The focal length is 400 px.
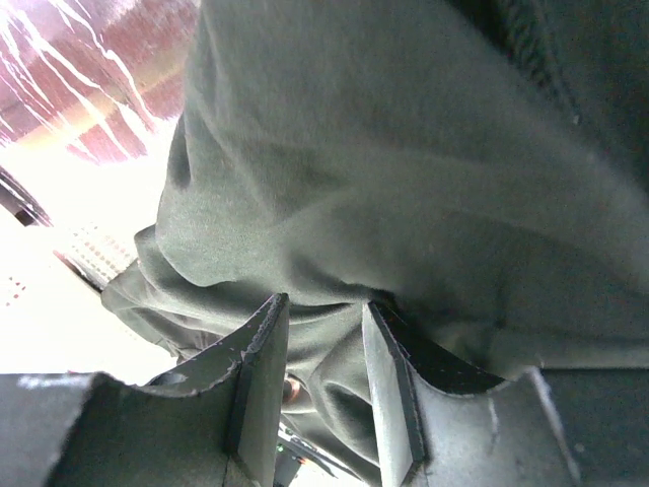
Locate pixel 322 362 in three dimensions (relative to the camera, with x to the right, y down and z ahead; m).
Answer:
(-0.003, 0.054, 0.187)

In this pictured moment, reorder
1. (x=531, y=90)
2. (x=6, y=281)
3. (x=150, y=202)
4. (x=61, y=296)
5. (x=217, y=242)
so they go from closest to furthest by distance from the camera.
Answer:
(x=531, y=90) < (x=217, y=242) < (x=150, y=202) < (x=6, y=281) < (x=61, y=296)

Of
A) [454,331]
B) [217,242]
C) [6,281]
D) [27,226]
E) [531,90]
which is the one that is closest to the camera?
[531,90]

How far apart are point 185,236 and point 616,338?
0.132 m

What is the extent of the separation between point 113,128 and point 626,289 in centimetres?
18.4

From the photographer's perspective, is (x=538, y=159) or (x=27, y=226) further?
(x=27, y=226)

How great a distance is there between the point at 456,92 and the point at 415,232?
0.037m

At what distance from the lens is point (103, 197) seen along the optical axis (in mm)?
246

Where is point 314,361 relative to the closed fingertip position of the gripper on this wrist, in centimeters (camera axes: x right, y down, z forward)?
(-0.5, 3.5, 4.1)

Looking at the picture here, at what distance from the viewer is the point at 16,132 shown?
246mm

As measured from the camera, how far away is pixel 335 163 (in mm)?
94

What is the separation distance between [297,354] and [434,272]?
4.17 inches

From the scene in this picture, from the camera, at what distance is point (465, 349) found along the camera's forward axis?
114 millimetres

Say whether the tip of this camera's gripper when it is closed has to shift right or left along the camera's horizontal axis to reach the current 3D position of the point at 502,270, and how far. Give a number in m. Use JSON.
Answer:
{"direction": "right", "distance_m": 0.043}

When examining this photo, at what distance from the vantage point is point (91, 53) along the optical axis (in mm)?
132

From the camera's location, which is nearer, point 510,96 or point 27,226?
point 510,96

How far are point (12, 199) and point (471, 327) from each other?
50.6 centimetres

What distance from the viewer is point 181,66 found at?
0.368 ft

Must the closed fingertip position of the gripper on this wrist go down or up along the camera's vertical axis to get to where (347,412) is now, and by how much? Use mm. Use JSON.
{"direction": "down", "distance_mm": 64}

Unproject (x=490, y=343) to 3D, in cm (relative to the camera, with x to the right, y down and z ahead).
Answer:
(4.4, 2.6, 10.8)

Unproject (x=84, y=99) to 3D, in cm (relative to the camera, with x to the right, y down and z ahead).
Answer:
(-10.0, -6.1, 16.1)

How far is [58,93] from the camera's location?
6.69 inches

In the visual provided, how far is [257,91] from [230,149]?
0.022m

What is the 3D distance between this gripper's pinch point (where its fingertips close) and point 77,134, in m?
0.149

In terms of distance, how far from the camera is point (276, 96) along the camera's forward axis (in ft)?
0.290

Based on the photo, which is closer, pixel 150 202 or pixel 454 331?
pixel 454 331

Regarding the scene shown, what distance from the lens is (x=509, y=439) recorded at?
0.038 meters
